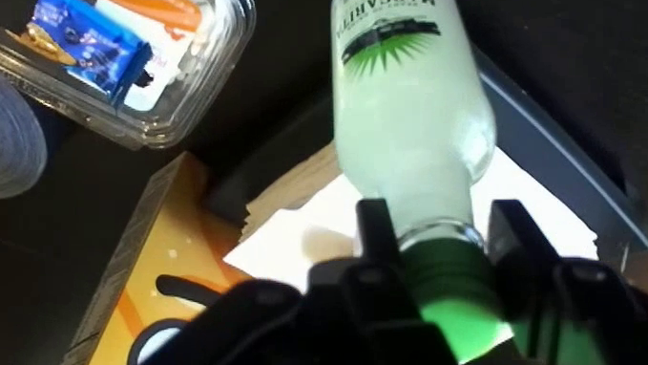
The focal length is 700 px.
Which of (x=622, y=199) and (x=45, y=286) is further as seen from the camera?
(x=45, y=286)

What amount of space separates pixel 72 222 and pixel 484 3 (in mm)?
395

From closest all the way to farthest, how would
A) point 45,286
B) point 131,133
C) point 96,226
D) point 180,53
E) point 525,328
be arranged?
point 525,328, point 180,53, point 131,133, point 96,226, point 45,286

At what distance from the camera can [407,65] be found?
204 millimetres

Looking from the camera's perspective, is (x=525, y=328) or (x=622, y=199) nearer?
(x=525, y=328)

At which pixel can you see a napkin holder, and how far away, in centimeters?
[551,141], 42.8 centimeters

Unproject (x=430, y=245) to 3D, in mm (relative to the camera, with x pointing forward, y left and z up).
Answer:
(166, -25, -15)

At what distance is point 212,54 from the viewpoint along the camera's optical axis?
14.57 inches

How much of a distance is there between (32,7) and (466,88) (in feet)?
0.82

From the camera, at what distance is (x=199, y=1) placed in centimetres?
35.7

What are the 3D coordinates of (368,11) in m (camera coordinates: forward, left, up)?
(0.224, -0.014, 0.055)

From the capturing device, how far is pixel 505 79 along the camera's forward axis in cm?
41.0

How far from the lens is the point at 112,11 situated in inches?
14.20

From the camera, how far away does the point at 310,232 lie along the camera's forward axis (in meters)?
0.43

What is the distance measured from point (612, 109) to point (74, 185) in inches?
16.14

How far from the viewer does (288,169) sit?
18.02 inches

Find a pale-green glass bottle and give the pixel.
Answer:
[403,85]

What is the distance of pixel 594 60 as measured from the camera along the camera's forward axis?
1.394 feet

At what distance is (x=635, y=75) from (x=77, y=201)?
433 millimetres
